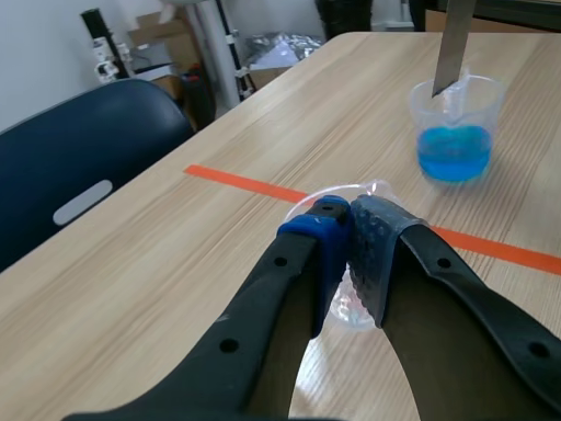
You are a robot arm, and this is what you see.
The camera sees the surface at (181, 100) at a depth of 2482 millimetres.
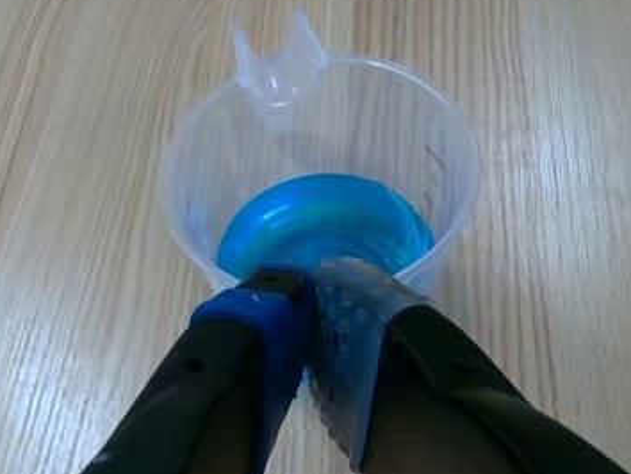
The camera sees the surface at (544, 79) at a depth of 345 millimetres.
